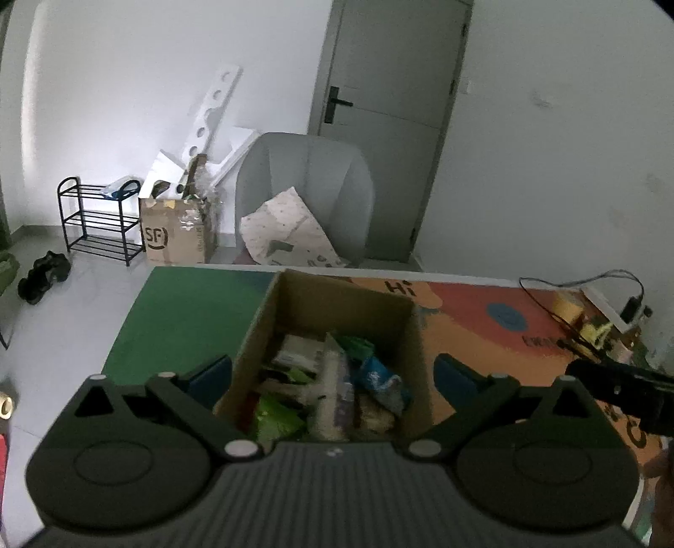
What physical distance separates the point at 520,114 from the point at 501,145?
0.21m

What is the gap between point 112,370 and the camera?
28.8 cm

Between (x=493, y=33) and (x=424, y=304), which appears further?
(x=493, y=33)

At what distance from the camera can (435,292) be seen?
0.57m

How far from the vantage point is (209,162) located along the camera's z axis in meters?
1.61

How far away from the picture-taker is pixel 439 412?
0.33m

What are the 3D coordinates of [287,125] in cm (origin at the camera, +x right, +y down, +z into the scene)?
(-27.3, -92.6, 168.3)

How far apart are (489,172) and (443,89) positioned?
2.371 ft

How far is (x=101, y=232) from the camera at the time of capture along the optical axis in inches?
70.11

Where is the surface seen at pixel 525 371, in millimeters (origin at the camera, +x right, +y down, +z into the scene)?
(302, 141, 414)

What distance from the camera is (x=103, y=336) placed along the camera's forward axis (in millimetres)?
1185

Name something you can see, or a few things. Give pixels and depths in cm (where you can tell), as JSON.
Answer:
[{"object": "SF carton", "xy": [173, 236], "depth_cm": 160.4}, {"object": "colourful table mat", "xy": [485, 337], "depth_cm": 47.4}, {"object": "grey armchair", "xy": [303, 186], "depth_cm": 106.6}, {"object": "open cardboard box", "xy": [270, 321]}, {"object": "shoe rack", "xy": [99, 219], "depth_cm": 172.8}]

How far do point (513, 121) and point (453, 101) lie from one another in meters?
0.64

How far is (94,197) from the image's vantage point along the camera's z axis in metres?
1.58

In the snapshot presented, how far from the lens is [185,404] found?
7.6 centimetres

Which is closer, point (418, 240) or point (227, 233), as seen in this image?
point (227, 233)

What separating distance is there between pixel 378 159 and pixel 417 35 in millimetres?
893
